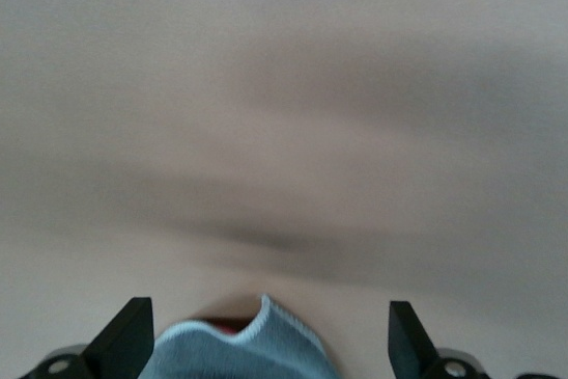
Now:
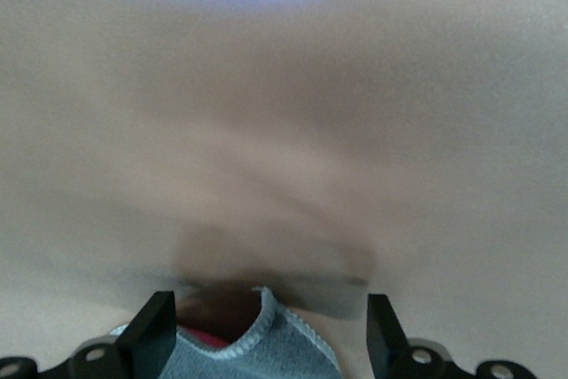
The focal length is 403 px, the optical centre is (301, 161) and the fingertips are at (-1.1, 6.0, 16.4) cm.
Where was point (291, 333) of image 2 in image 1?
[283, 325]
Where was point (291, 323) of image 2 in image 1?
[283, 318]
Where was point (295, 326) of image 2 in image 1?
[287, 320]
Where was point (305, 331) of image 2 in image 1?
[294, 324]
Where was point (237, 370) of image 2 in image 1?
[249, 351]
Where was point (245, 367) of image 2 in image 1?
[252, 348]
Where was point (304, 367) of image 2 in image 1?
[293, 346]
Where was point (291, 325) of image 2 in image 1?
[283, 319]
